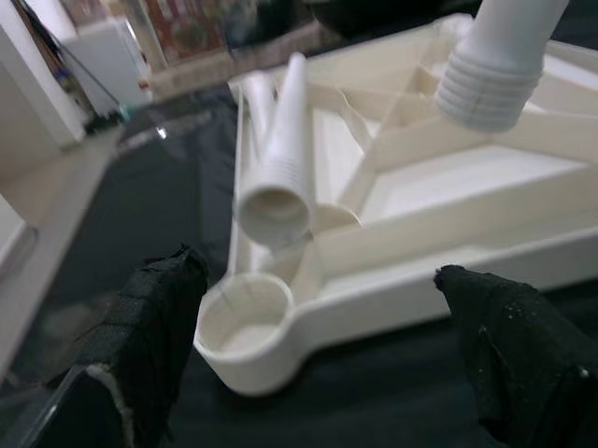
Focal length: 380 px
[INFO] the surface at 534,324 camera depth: 6.8 centimetres.
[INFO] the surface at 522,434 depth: 6.9 centimetres.
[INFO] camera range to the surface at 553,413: 6.3 centimetres.
